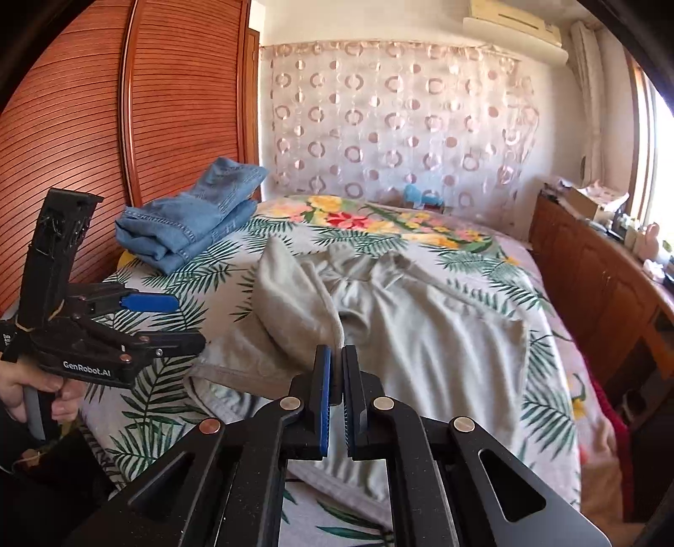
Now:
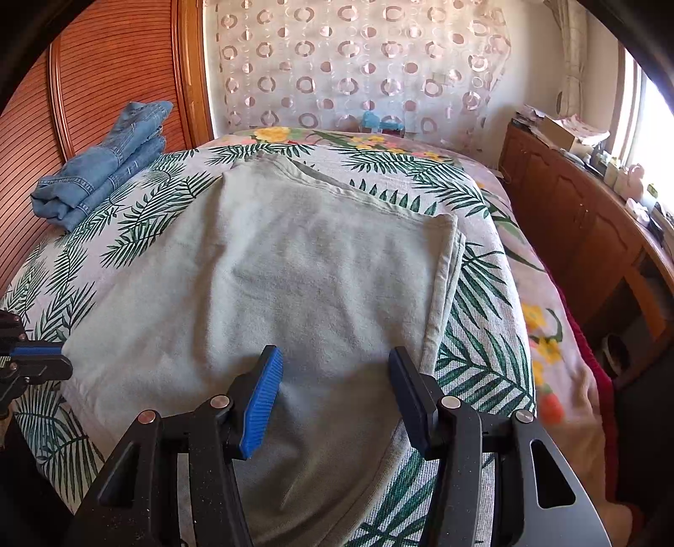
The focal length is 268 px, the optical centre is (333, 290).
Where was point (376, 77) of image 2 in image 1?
[419, 150]
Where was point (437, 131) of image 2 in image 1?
[474, 205]
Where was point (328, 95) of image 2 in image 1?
[374, 166]
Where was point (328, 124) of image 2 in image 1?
[372, 195]
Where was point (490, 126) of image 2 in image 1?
[521, 199]
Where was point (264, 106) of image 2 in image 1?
[312, 171]
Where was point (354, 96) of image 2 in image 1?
[398, 169]
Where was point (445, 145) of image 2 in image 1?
[481, 220]
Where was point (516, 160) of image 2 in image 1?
[544, 232]
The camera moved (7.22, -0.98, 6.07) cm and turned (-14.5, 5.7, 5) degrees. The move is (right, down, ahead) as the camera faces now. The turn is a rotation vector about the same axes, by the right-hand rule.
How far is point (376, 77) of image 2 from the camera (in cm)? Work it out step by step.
Match in image 1: (419, 150)
Lens distortion: too large to triangulate
Depth by eye ≈ 137.6 cm
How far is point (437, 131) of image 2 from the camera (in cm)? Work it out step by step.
Match in image 1: (474, 205)
Lens distortion: too large to triangulate
Depth by eye ≈ 153.5 cm
